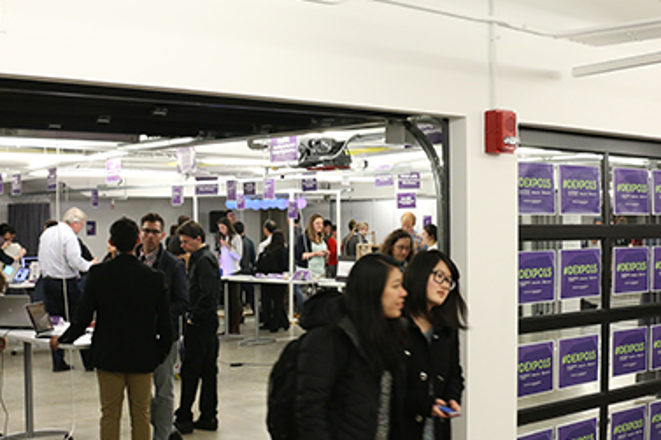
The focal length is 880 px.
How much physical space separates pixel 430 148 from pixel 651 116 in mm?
1965

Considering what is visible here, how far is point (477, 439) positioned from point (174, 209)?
19.5 metres

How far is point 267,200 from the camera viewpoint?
1486 cm

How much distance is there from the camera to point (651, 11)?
617 cm

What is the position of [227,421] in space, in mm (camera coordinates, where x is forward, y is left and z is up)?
(7323, 873, -1706)

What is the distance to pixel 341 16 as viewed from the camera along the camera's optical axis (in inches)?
159

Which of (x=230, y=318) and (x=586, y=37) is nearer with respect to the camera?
(x=586, y=37)

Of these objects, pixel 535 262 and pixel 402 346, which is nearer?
pixel 402 346

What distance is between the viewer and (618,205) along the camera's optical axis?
5687mm

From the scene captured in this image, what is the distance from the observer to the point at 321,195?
17.3 metres

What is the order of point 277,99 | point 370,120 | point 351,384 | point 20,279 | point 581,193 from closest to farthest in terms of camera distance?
1. point 351,384
2. point 277,99
3. point 370,120
4. point 581,193
5. point 20,279

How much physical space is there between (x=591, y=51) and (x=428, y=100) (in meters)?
1.48

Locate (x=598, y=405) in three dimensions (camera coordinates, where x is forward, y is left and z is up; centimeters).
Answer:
(544, -160, -112)

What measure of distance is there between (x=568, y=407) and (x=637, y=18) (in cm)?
257

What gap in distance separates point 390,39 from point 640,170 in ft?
7.97

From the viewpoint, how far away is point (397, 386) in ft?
10.6

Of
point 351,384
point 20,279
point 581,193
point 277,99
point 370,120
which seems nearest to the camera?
point 351,384

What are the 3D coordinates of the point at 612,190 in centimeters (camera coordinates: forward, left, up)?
(565, -171, 17)

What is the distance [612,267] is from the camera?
559 cm

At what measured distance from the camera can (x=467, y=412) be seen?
4418mm

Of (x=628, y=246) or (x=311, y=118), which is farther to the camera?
(x=628, y=246)

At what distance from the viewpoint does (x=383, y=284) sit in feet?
10.2

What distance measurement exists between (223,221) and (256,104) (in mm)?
8899
